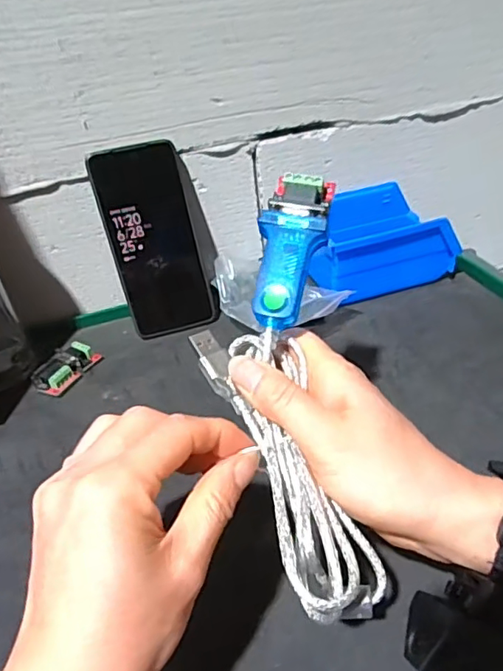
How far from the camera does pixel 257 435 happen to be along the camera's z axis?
0.837 feet

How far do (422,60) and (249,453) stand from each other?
18.48 inches

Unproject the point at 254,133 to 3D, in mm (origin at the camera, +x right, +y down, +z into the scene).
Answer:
(5, -181, 532)

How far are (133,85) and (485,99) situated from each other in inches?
14.09

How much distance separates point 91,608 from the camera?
175 mm

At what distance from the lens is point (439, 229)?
0.519m

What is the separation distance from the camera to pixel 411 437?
233 millimetres

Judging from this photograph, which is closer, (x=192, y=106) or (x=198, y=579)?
(x=198, y=579)

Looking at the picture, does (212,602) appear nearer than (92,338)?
Yes

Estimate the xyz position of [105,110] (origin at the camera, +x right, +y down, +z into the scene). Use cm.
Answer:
(-11.8, -17.9, 48.4)

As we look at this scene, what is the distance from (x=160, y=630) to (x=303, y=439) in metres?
0.097

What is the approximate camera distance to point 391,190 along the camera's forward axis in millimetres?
597

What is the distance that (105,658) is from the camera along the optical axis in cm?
17.2

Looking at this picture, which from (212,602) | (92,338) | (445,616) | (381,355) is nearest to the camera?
(445,616)

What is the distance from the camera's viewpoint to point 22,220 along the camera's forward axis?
1.664 feet

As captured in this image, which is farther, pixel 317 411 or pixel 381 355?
pixel 381 355

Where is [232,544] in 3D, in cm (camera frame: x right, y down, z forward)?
(-1.0, 11.7, 29.1)

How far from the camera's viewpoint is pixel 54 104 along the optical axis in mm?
470

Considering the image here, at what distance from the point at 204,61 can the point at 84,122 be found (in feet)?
0.364

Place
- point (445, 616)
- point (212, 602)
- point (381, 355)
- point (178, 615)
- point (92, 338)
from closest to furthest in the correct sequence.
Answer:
point (178, 615), point (445, 616), point (212, 602), point (381, 355), point (92, 338)

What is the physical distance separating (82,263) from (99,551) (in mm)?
395

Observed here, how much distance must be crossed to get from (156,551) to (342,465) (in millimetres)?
87

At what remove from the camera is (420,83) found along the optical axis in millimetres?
559
